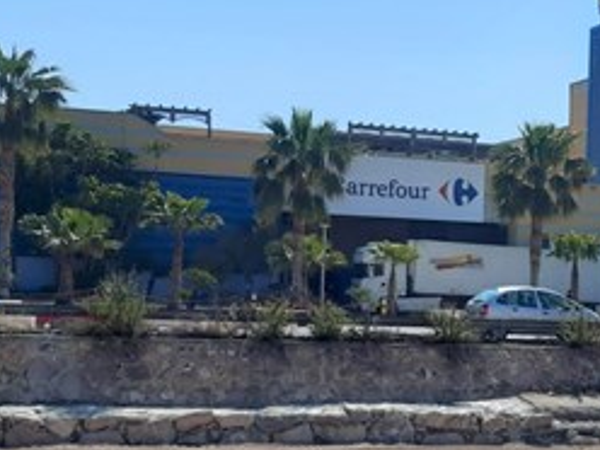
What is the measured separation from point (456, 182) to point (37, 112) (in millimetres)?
20702

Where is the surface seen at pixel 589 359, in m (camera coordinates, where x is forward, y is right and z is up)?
(28.54, 6.61, -3.06)

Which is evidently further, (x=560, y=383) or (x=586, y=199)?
(x=586, y=199)

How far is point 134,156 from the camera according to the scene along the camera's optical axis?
61563mm

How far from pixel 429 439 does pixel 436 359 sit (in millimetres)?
4122

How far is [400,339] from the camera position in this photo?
90.5 feet

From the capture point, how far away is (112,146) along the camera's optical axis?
62.4 meters

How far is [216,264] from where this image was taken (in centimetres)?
6008

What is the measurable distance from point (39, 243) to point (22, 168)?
485 centimetres

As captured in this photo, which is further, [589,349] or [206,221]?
[206,221]

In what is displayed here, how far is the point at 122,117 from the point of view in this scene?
2493 inches

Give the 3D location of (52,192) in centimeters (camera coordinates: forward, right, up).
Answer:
(5942, -1099, 139)

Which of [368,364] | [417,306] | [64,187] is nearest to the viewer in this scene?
[368,364]

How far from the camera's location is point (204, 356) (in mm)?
26007

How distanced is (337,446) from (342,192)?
31959 mm

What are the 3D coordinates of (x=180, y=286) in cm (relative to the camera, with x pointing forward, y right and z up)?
(5381, -490, -259)

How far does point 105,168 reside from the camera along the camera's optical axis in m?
60.0

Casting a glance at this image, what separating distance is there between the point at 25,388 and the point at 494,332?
10.4 metres

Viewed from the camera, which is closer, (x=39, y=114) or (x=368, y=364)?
(x=368, y=364)

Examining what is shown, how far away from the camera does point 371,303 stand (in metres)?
47.9

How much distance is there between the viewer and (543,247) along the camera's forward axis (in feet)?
186

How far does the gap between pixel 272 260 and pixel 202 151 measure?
8284mm

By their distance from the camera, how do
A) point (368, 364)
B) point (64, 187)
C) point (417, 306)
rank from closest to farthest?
1. point (368, 364)
2. point (417, 306)
3. point (64, 187)
